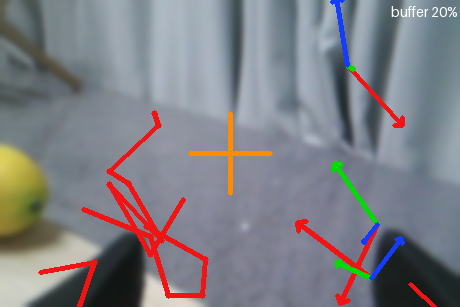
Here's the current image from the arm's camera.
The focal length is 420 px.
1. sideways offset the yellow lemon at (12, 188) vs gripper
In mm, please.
166 mm left.
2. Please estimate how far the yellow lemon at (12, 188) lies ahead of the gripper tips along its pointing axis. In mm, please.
About 155 mm.
